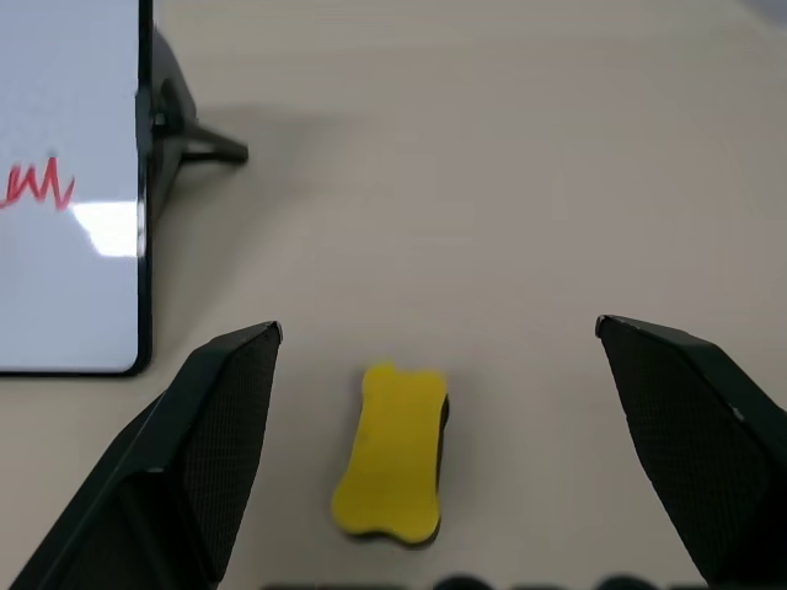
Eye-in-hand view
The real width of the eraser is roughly 1.3 inches.
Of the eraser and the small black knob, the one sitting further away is the small black knob.
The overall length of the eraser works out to 2.5 inches.
